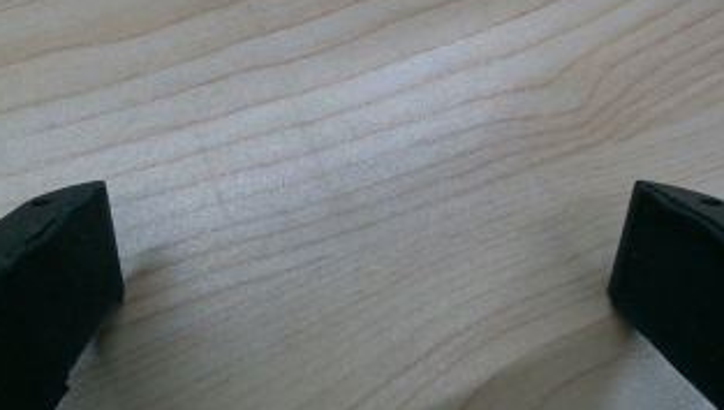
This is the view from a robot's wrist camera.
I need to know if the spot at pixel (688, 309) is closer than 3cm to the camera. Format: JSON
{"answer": false}
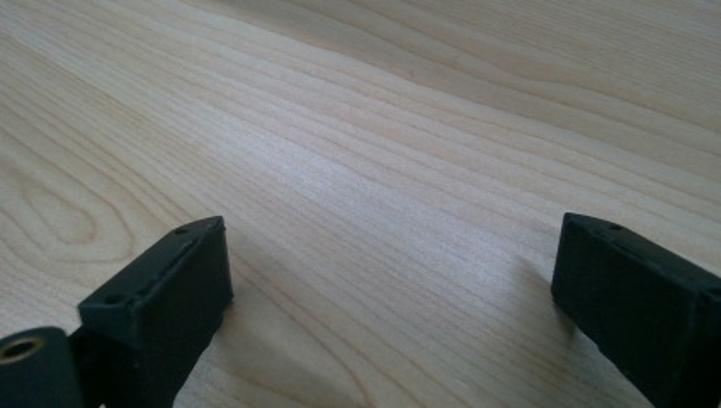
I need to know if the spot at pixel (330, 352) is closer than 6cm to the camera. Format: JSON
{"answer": false}
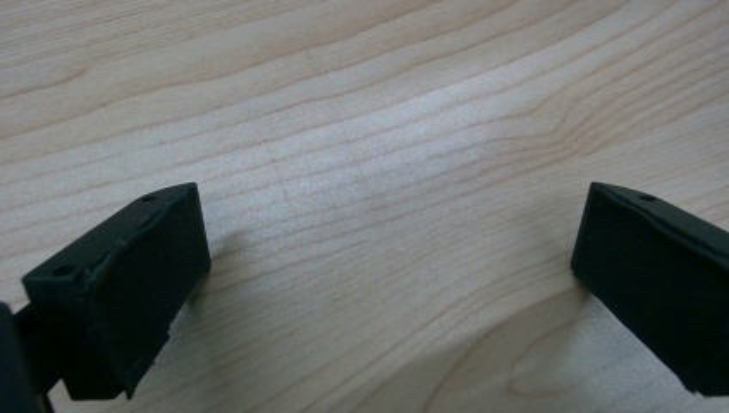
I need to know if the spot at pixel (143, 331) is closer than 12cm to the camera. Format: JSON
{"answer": true}
